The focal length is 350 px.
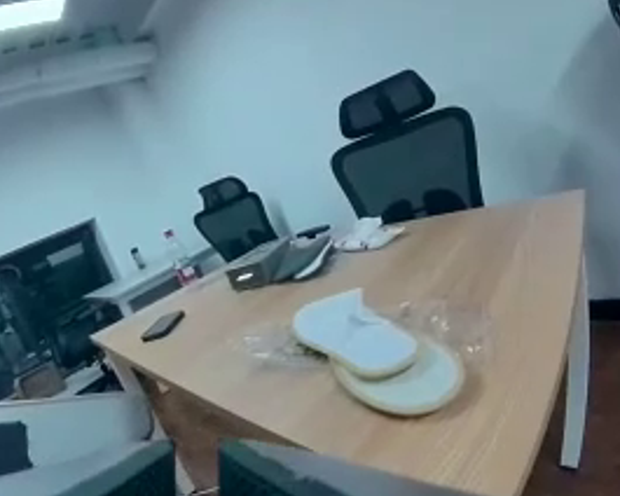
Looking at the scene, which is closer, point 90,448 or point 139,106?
point 90,448

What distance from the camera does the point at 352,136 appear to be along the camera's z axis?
1386 millimetres

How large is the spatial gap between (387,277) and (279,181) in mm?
1824

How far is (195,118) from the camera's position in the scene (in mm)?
2650

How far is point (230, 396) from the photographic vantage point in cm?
43.8

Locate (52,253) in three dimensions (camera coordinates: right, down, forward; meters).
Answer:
(-2.193, 0.023, 2.517)

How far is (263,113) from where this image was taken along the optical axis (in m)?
2.25

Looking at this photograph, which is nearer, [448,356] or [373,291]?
[448,356]

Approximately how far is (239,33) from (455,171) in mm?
1626

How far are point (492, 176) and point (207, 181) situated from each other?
83.20 inches

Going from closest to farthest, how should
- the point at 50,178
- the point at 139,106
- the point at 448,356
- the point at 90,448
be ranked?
the point at 90,448 < the point at 448,356 < the point at 50,178 < the point at 139,106

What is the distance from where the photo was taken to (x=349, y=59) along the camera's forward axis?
1778 mm

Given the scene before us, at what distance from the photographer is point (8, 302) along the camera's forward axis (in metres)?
2.20

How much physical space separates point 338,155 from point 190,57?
1.74m

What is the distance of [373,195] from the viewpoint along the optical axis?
1.39 m

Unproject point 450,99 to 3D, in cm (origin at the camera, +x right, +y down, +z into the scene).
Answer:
(64.9, -65.3, 159.2)

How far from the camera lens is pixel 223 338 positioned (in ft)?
2.16

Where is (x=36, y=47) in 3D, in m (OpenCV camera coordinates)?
(-2.270, -1.891, 2.305)

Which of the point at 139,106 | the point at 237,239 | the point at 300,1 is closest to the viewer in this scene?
the point at 300,1

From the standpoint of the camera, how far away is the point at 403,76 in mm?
1291

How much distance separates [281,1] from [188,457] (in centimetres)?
241.0

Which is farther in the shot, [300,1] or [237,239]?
[237,239]

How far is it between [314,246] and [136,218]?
2565mm
